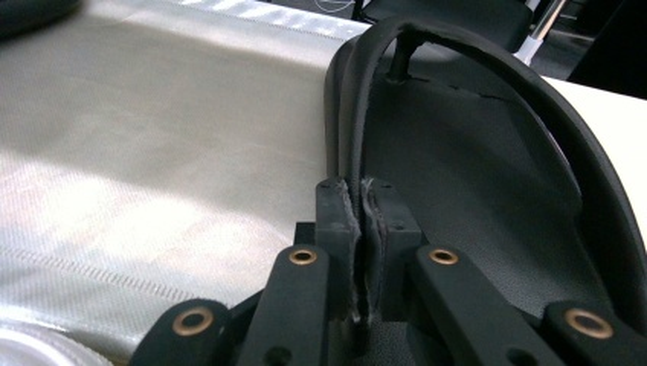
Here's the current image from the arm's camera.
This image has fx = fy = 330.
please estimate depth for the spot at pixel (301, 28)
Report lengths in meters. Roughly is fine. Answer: Close to 0.27m.
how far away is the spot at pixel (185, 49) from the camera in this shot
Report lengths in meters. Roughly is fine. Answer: That's 0.24m.
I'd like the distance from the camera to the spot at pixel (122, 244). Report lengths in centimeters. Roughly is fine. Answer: The depth is 14cm.
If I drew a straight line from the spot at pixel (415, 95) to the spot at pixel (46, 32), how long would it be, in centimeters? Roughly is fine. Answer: Straight line: 26cm.
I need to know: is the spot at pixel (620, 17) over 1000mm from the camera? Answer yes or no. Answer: no
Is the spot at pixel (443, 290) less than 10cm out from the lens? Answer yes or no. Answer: yes
